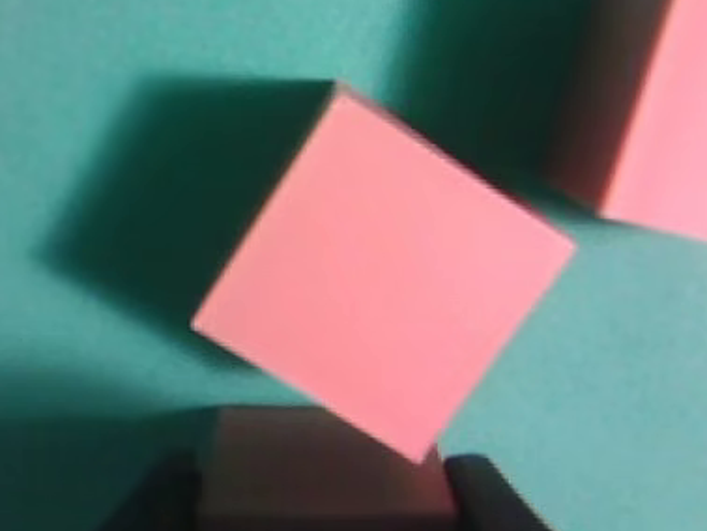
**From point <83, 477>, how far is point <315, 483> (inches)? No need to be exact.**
2

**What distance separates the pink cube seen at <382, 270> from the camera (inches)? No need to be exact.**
4

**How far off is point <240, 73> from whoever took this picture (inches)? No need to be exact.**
5

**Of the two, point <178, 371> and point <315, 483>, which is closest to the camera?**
point <315, 483>

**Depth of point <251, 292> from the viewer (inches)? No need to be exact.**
4

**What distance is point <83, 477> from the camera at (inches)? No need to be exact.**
5

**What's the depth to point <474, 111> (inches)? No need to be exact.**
5

